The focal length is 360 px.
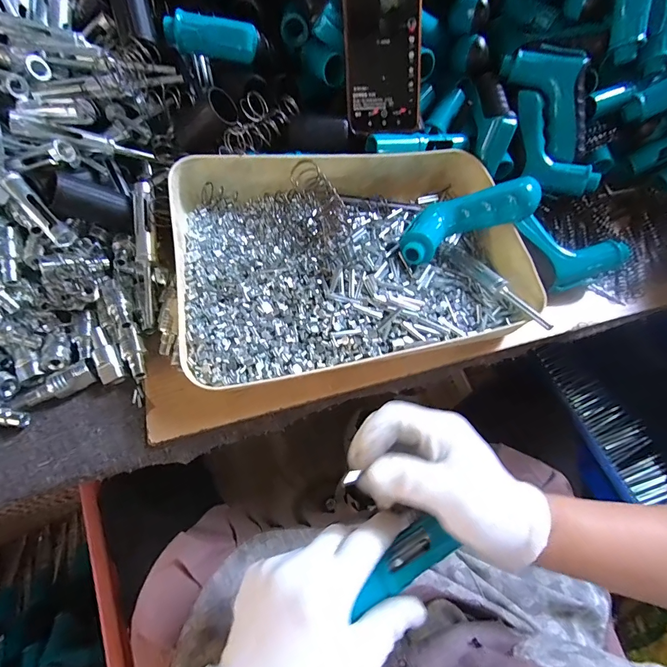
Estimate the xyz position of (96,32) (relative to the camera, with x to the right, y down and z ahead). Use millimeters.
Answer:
(-229, -291, 351)

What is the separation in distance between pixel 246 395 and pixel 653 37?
594mm

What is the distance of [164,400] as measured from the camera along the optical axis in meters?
0.312

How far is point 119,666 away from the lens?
0.400 meters

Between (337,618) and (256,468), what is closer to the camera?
(337,618)

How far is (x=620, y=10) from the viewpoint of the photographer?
1.235 ft

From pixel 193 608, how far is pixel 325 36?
576mm

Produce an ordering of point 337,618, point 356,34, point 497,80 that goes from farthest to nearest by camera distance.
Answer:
point 497,80 → point 356,34 → point 337,618

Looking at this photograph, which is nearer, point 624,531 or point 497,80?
point 624,531

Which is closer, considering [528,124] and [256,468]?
[528,124]

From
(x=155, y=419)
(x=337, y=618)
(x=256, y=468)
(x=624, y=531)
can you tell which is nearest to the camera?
(x=337, y=618)

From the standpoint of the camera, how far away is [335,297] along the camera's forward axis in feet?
1.045

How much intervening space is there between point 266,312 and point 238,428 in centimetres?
10.4

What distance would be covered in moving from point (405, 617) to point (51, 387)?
0.319 meters

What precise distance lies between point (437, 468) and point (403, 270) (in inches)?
7.33

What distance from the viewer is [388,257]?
34.4cm

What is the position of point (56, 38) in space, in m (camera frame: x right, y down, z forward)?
(-0.249, -0.265, 0.325)

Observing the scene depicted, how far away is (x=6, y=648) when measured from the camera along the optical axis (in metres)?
0.621

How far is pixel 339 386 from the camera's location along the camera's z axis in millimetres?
334

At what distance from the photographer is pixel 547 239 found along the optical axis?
0.380 metres

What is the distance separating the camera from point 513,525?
22.0cm

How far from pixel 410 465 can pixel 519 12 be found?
535 millimetres

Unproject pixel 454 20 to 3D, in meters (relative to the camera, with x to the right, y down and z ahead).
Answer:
(0.137, -0.352, 0.409)
